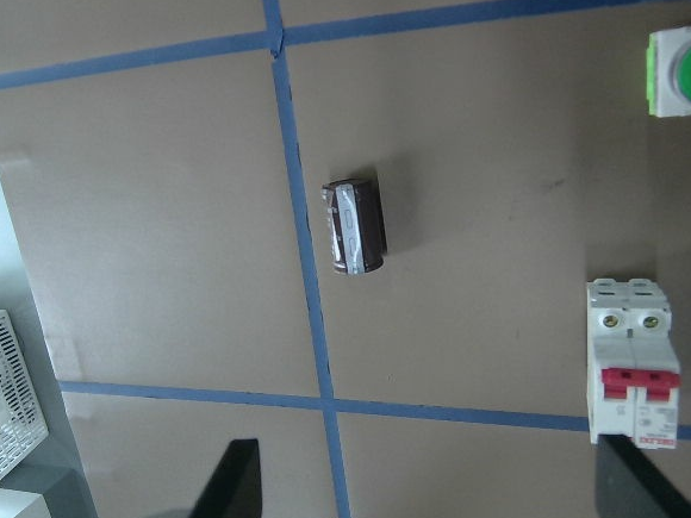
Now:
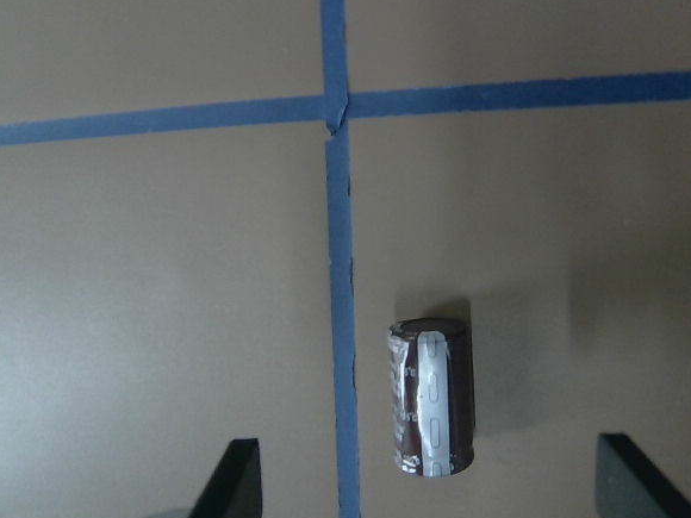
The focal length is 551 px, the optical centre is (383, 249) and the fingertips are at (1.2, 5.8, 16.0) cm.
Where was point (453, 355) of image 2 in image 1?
[360, 198]
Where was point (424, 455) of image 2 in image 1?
[347, 261]
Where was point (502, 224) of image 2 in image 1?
[391, 112]
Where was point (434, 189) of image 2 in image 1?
[346, 92]
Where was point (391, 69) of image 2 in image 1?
[309, 9]
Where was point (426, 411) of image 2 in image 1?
[346, 234]
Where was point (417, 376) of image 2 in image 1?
[338, 213]
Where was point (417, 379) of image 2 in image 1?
[338, 214]
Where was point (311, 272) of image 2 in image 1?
[272, 154]
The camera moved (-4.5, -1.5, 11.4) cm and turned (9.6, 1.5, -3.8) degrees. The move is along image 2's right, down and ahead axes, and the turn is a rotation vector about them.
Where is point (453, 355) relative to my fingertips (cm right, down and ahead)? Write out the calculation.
Match in image 1: (360, 198)
Lens distortion: small
With the camera's turn undone = (360, 198) rotated by (-9.6, -1.5, 3.8) degrees = (346, 289)
Disparity in x = 346 - 453 = -107 px
Pixels from centre = 346 - 383 = -37 px
Depth = (focal length * move right - pixels from centre * move ahead) / disparity = (551 * (-4.5) - (-37) * 11.4) / (-107) = (-2479.5 - (-421.8)) / (-107) = -2057.7 / (-107) = 19.2 cm
Right of the camera = (x - centre x) * depth / focal length = (453 - 383) * 19.2 / 551 = 2.4 cm
Down from the camera = (y - centre y) * depth / focal length = (355 - 249) * 19.2 / 551 = 3.7 cm
From the fingertips = (right, down, depth) - fingertips = (2.4, 3.7, 19.2) - (1.2, 5.8, 16.0) = (1.2, -2.1, 3.2) cm
Is that point where the fingertips would close? no
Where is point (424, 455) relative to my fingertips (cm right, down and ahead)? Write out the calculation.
Match in image 1: (347, 261)
Lens distortion: small
With the camera's turn undone = (347, 261) rotated by (-9.6, -1.5, 3.8) degrees = (328, 352)
Disparity in y = 352 - 455 = -103 px
Pixels from centre = 352 - 249 = 103 px
Depth = (focal length * move down - pixels from centre * move ahead) / disparity = (551 * (-1.5) - 103 * 11.4) / (-103) = (-826.5 - 1174.2) / (-103) = -2000.7 / (-103) = 19.4 cm
Right of the camera = (x - centre x) * depth / focal length = (424 - 383) * 19.4 / 551 = 1.4 cm
Down from the camera = (y - centre y) * depth / focal length = (455 - 249) * 19.4 / 551 = 7.3 cm
From the fingertips = (right, down, depth) - fingertips = (1.4, 7.3, 19.4) - (1.2, 5.8, 16.0) = (0.2, 1.5, 3.4) cm
Is that point where the fingertips would close? no
